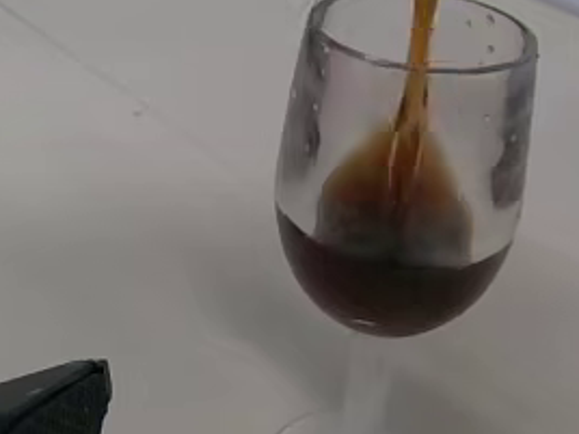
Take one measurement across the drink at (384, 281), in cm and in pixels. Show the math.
Physical span ≈ 5.4 cm
Endpoints: (292, 269), (483, 294)
Span in the image = √((483 − 292)² + (294 − 269)²) = 193 px
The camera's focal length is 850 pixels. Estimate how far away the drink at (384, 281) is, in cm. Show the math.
Depth = focal length × physical span / span in the image = 850 × 5.4 / 193 = 23.8 cm
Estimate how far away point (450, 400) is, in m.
0.36
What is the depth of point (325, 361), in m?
0.38
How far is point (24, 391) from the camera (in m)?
0.09
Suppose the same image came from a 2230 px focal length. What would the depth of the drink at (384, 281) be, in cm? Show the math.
Depth = focal length × physical span / span in the image = 2230 × 5.4 / 193 = 62.4 cm
